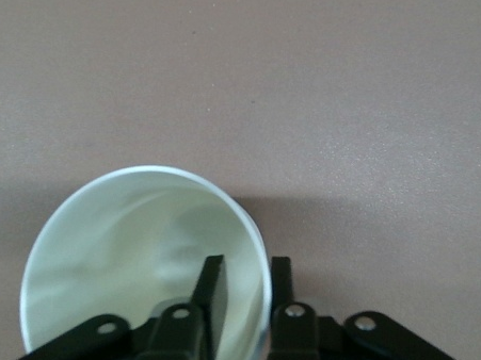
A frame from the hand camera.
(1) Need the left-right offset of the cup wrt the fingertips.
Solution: 5.0 cm to the left
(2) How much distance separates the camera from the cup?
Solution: Roughly 16.6 cm
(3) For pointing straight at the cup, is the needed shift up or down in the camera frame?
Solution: Up
